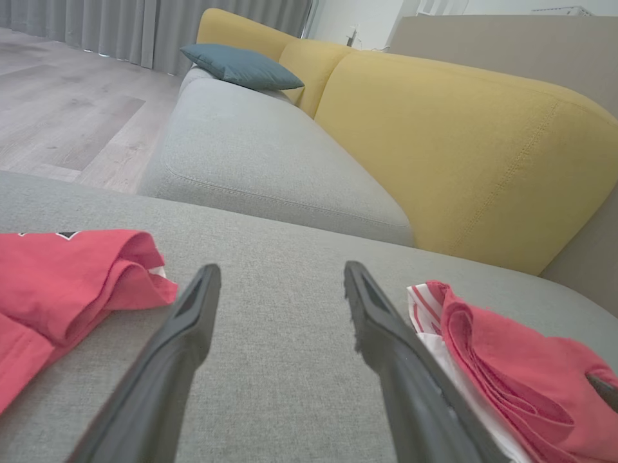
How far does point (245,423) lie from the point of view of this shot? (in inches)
6
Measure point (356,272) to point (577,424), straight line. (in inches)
8
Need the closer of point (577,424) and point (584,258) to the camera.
point (577,424)
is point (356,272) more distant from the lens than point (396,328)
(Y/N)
Y.
